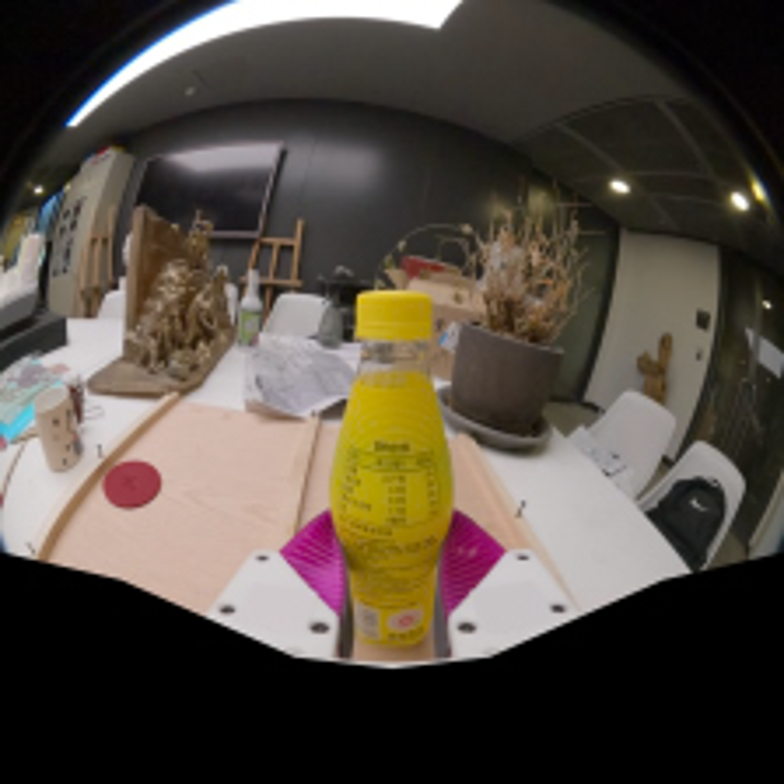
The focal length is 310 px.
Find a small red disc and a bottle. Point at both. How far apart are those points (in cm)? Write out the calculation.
Small red disc: at (145, 484), depth ≈ 26.1 cm
Bottle: at (390, 484), depth ≈ 10.7 cm
Offset in the image plane ≈ 30.7 cm
Depth offset = 26.1 − 10.7 = 15.4 cm
Total distance = √(offset in the image plane² + depth offset²) = √(30.7² + 15.4²) = 34.3 cm
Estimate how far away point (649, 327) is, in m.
2.748
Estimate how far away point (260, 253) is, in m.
2.165
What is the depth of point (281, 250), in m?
2.196
